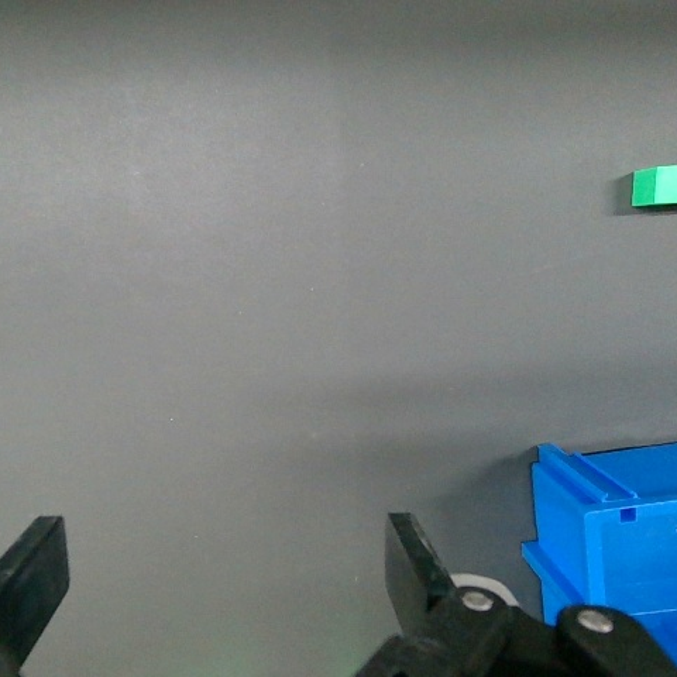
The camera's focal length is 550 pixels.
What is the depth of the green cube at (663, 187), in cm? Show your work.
True size ≈ 3.6 cm
Edges: (663, 167), (663, 205)
Size in the image = 205 - 167 = 38 px
Depth = focal length * true size / size in the image = 550 * 3.6 / 38 = 52.1 cm
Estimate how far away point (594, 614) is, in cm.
9.6
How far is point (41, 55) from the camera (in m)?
0.546
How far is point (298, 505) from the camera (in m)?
0.622
